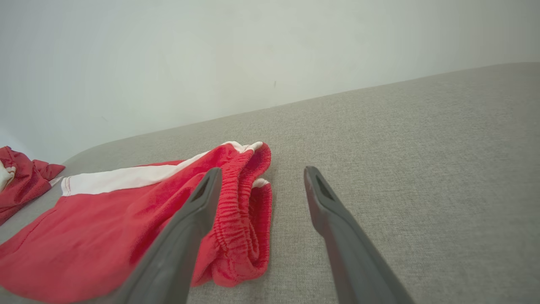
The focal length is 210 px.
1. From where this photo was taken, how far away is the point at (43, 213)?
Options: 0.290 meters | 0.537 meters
0.290 meters
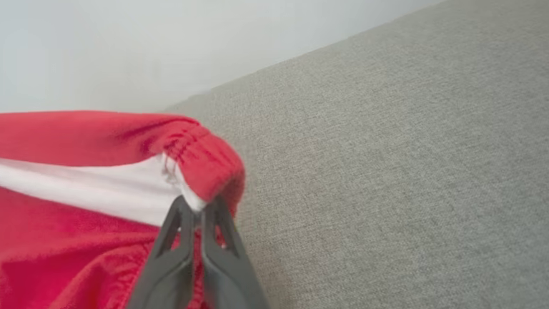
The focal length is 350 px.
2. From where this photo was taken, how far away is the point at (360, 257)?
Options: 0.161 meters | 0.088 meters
0.161 meters
